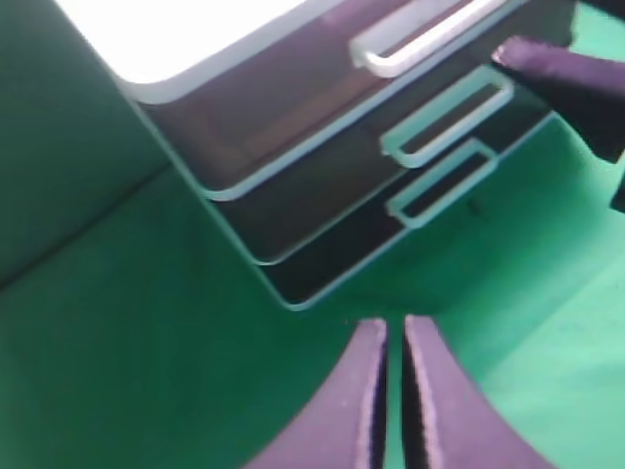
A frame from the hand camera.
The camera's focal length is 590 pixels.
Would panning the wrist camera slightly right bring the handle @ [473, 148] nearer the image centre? yes
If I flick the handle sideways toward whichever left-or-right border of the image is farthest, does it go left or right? left
